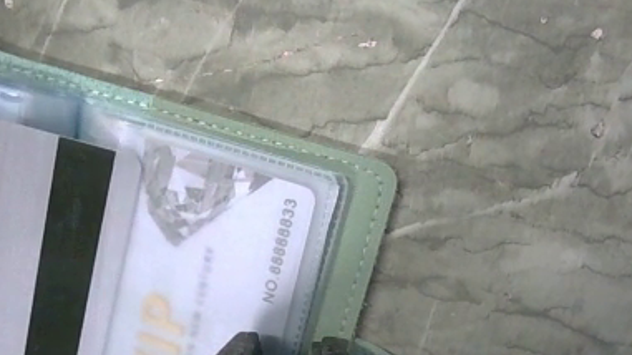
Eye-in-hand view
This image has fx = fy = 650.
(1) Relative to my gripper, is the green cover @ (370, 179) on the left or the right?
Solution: The answer is right.
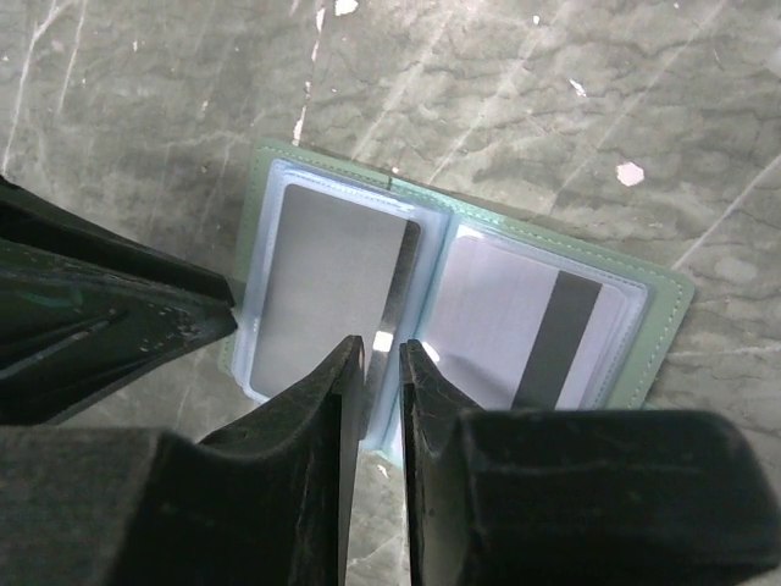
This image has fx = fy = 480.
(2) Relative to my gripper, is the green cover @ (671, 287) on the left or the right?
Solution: The answer is right.
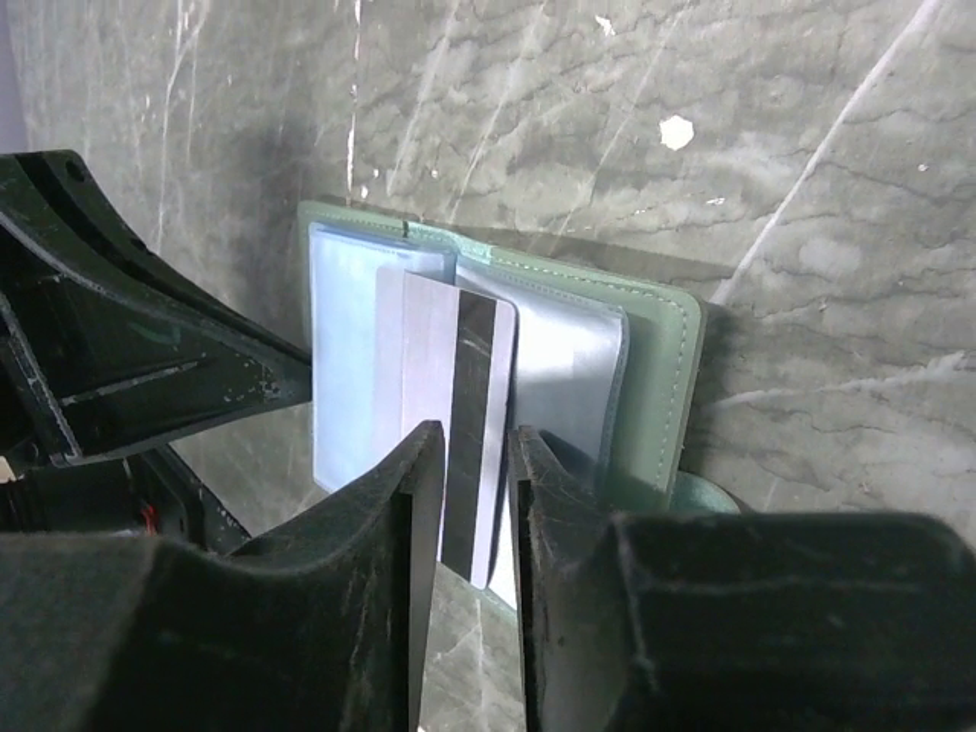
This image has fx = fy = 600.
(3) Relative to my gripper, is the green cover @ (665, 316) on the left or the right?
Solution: The answer is right.
